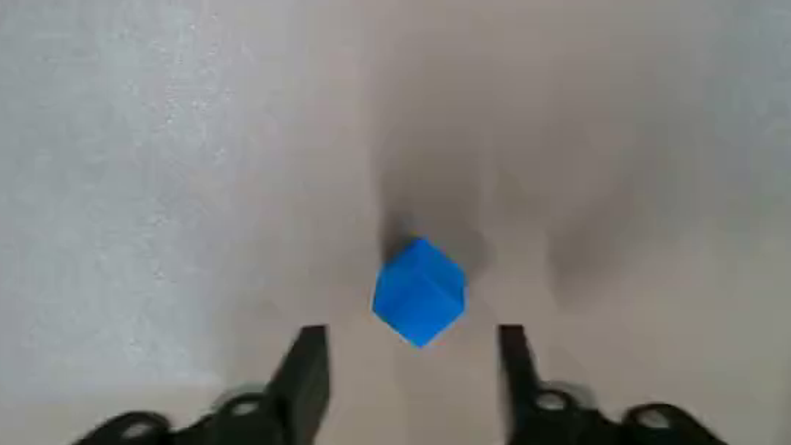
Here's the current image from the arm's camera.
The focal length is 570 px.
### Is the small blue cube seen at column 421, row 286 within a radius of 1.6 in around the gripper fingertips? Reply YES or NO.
YES

